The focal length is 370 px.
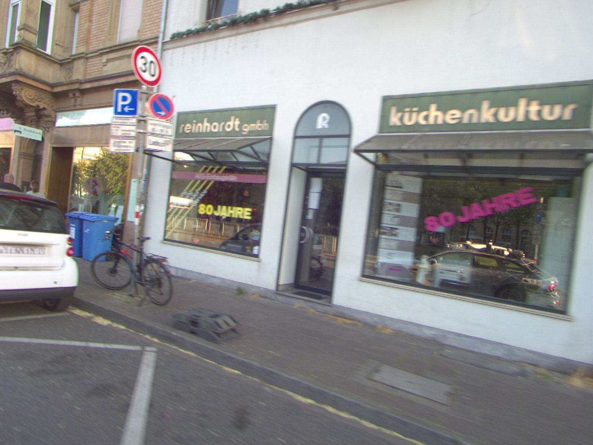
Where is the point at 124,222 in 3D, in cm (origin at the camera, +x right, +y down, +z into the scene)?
(-423, 1, 885)

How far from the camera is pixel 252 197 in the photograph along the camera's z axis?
454 inches

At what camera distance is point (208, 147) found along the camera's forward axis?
663 cm

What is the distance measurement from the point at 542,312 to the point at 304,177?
4.31 m

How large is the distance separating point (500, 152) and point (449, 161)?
5.55 ft

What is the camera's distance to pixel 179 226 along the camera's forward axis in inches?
326

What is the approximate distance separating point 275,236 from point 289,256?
0.48 metres

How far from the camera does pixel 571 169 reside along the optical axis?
482 centimetres

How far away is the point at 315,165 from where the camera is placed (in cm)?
648

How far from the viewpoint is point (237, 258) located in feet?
23.6

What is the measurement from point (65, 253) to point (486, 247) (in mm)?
9826

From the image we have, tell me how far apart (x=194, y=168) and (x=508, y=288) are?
833 centimetres

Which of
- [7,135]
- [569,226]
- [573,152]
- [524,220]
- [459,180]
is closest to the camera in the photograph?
[573,152]

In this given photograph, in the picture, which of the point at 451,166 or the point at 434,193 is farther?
the point at 434,193

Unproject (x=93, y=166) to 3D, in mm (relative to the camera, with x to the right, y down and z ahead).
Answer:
(-6029, -1586, 10715)

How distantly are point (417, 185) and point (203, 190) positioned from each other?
5.02 metres

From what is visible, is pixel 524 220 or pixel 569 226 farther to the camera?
pixel 524 220

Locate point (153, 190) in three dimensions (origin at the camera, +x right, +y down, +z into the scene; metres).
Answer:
(-3.36, -0.72, 8.53)

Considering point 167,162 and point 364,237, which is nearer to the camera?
point 364,237

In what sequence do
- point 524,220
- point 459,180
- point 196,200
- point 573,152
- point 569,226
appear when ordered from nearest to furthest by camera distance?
point 573,152, point 569,226, point 459,180, point 196,200, point 524,220

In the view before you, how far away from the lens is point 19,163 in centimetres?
1181

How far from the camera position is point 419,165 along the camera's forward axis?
561 cm

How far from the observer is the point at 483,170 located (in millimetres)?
5185
